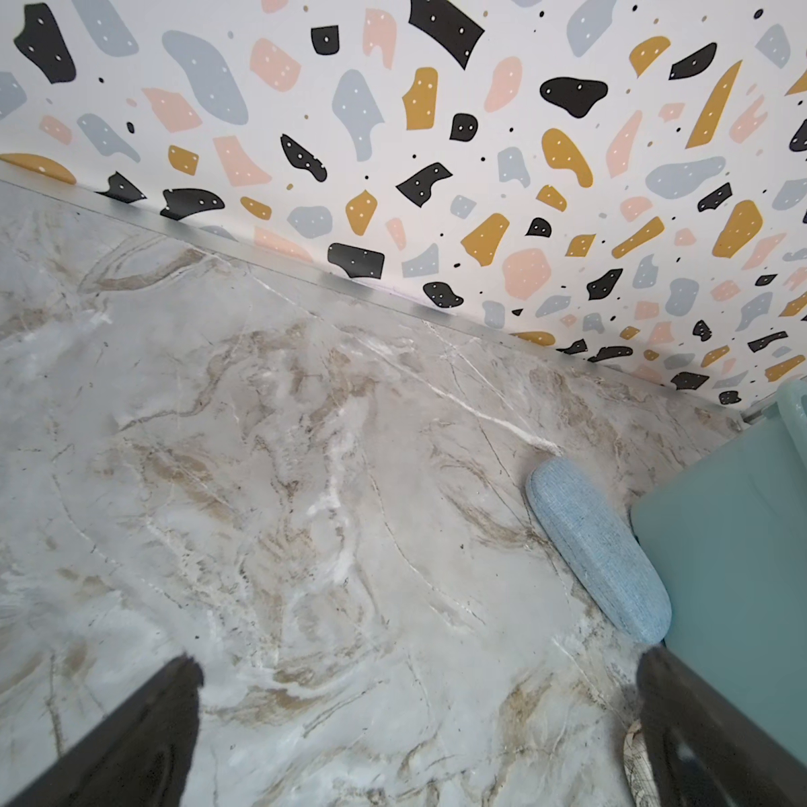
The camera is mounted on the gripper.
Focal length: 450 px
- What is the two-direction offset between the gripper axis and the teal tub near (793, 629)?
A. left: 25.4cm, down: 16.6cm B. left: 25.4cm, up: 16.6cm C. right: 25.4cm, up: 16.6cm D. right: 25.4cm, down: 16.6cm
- D
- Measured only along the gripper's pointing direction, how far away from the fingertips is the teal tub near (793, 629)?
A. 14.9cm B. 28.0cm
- A
